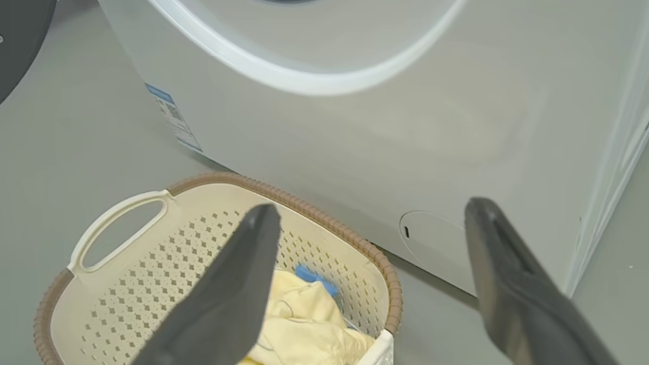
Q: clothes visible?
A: yes
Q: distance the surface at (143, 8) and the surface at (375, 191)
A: about 31.7 cm
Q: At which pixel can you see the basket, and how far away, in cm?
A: (127, 289), 48.2 cm
